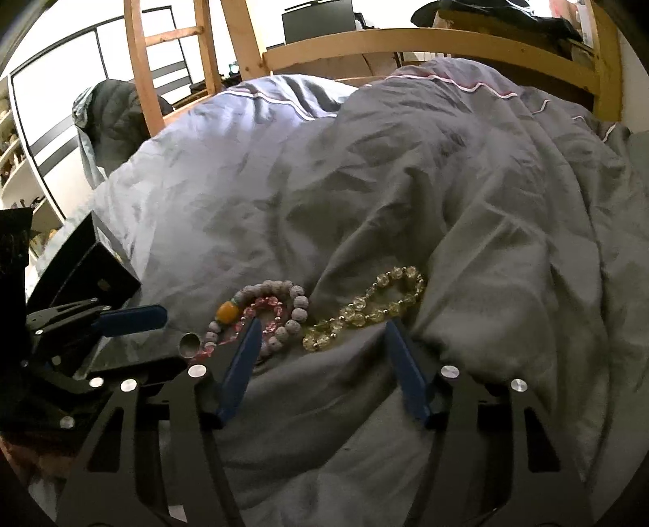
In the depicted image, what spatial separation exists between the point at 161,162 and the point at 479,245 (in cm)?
42.3

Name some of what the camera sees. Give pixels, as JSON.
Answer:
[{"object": "yellow bracelet", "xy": [365, 308]}]

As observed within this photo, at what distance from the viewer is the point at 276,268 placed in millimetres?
169

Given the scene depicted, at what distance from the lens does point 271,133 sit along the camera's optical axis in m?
0.33

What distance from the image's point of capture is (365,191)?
0.549ft

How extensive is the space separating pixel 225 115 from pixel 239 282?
35.9cm

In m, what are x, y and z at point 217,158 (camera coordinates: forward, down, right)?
(0.310, -0.146, -0.152)

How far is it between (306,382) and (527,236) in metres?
0.12

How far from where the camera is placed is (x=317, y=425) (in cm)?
9.7

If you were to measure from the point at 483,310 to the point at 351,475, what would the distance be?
8.0 cm

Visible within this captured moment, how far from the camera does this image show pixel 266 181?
0.808ft

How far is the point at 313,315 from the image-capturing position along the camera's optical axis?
14.0 centimetres

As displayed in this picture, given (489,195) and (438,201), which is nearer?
(489,195)

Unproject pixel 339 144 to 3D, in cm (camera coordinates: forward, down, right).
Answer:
(19.9, -10.1, 1.2)

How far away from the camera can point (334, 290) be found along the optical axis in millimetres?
145

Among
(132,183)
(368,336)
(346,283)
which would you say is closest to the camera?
(368,336)

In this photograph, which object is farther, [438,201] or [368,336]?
[438,201]

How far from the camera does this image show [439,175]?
0.15m
